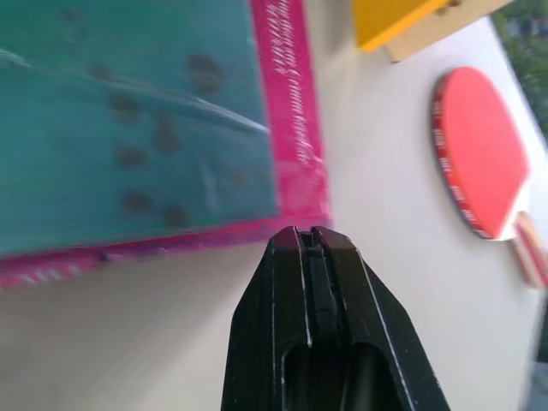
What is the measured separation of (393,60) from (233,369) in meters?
0.256

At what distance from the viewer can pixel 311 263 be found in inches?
2.81

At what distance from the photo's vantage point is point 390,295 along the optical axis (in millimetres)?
66

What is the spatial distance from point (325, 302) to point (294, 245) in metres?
0.017

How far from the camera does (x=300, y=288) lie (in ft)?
0.210

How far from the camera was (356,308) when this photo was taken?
0.198ft

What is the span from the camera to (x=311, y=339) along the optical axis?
0.056 meters

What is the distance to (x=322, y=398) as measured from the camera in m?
0.061

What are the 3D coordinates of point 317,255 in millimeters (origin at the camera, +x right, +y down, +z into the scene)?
(10, 11, 74)

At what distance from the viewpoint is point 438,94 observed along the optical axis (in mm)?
277

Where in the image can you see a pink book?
(294, 137)

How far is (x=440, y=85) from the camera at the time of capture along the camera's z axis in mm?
286

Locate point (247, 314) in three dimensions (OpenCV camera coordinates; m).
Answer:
(-0.004, 0.020, 0.063)
